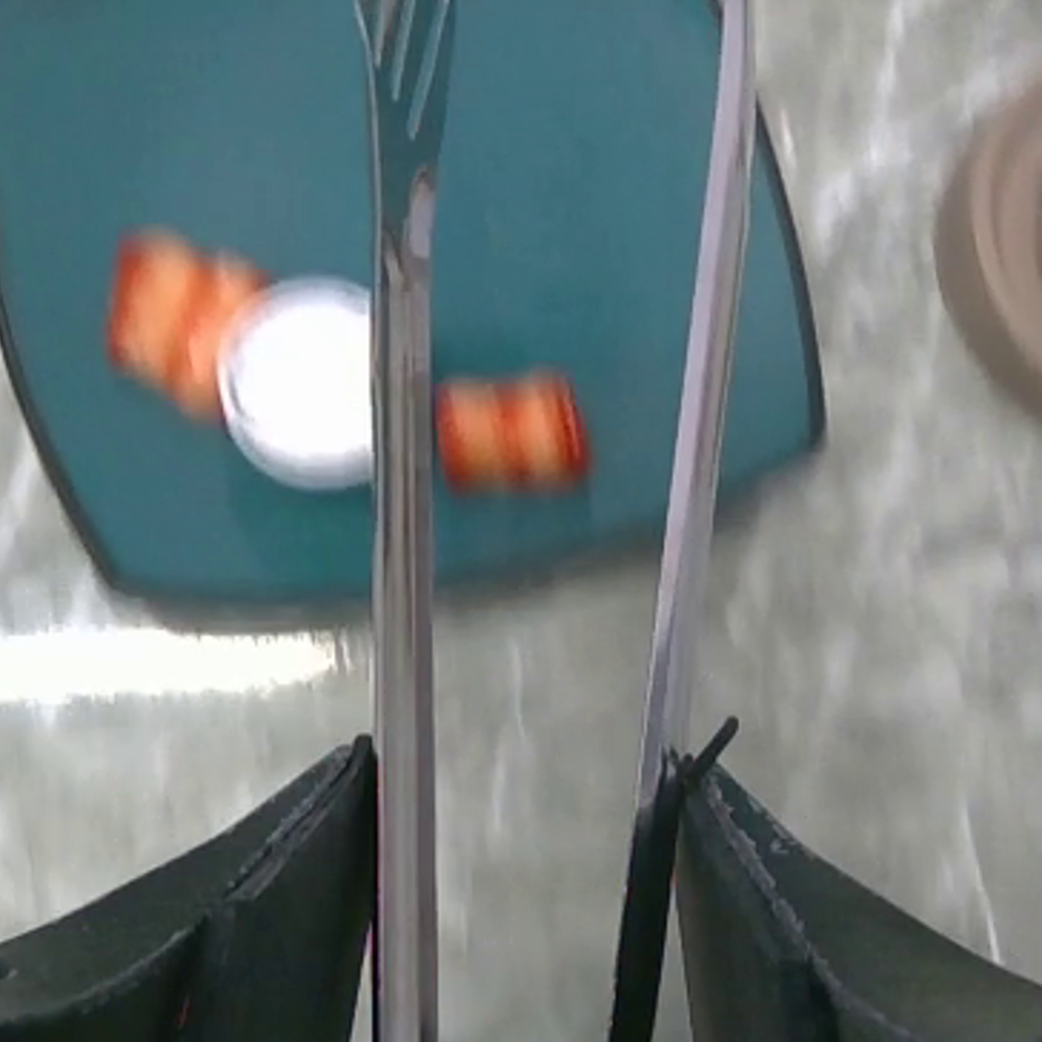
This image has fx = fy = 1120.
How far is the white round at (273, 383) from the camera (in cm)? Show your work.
Actual span ≈ 3.2 cm
Edge pixels: (218, 383), (370, 383)
Apparent span = 370 - 218 = 152 px
Distance from the camera = focal length * actual span / apparent span = 1120 * 3.2 / 152 = 23.6 cm
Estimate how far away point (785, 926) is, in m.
0.09
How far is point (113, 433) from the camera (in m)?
0.25
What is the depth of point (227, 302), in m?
0.25
